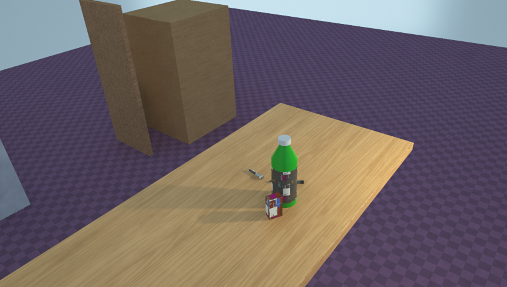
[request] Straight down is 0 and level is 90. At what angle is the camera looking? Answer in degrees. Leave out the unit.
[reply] 58
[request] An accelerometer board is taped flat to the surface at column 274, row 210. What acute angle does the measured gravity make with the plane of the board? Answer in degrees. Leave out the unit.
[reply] 0
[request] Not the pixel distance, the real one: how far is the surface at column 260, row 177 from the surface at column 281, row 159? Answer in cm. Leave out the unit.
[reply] 18
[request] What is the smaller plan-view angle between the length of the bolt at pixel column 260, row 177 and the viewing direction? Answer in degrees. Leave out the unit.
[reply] 41
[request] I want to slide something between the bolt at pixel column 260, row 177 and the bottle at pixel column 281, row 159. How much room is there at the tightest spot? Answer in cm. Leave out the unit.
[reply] 7
